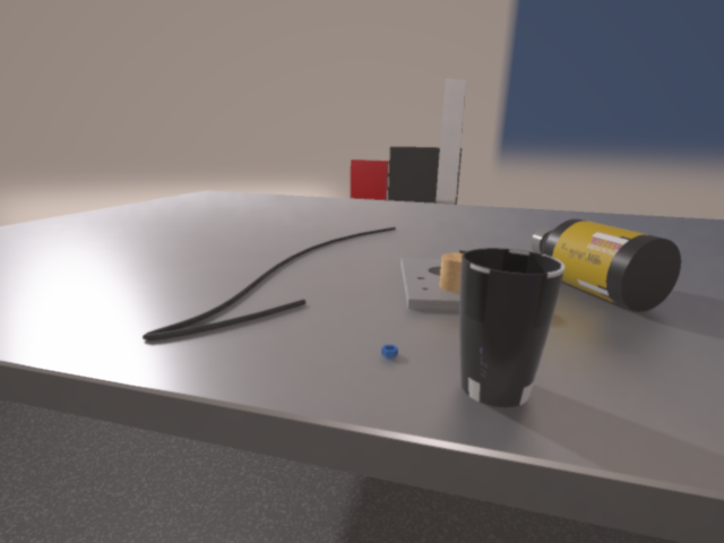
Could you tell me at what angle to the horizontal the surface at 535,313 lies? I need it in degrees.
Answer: 86
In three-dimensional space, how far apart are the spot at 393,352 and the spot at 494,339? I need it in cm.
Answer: 7.9
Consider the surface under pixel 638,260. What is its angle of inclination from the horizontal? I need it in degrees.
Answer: 89
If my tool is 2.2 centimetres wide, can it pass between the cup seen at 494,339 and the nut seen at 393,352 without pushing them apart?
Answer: Yes.
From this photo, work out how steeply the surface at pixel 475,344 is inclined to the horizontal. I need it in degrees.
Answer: 84
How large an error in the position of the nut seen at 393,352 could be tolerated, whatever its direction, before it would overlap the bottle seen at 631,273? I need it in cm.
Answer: 20.5
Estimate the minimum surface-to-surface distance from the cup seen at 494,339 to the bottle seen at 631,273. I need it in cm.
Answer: 15.3
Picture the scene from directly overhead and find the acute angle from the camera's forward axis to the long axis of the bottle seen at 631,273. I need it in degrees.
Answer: 18
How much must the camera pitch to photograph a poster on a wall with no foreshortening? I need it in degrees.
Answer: 17
